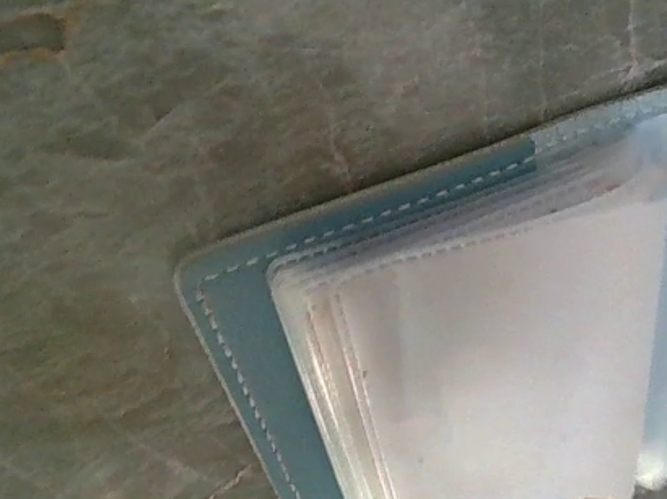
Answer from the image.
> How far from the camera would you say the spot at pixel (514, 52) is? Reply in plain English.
The depth of the spot at pixel (514, 52) is 96mm.
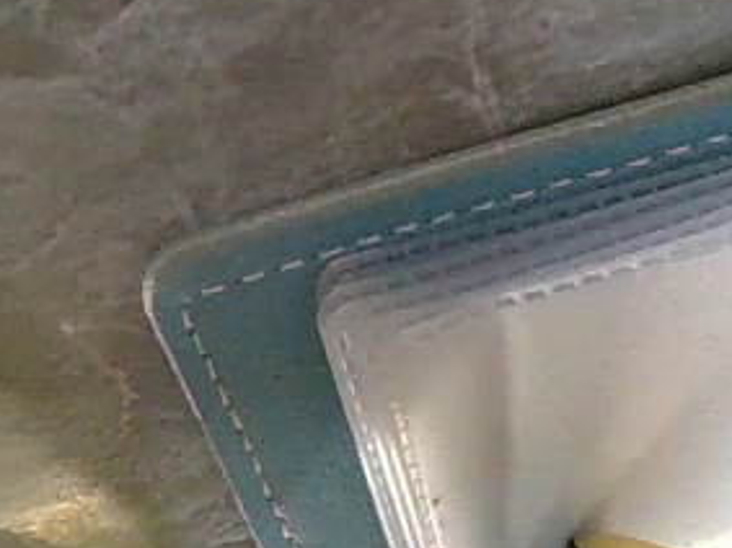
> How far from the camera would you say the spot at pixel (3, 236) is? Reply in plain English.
The depth of the spot at pixel (3, 236) is 73mm.
